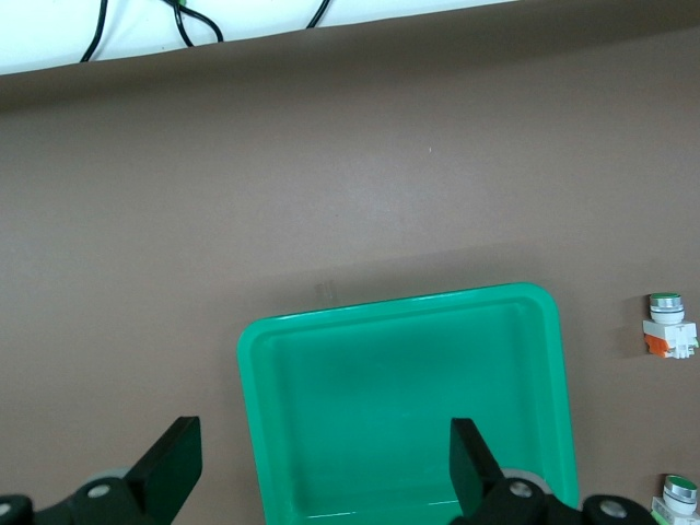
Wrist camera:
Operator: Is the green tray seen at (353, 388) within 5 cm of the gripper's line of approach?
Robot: no
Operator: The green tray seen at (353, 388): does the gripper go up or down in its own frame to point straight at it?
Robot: down
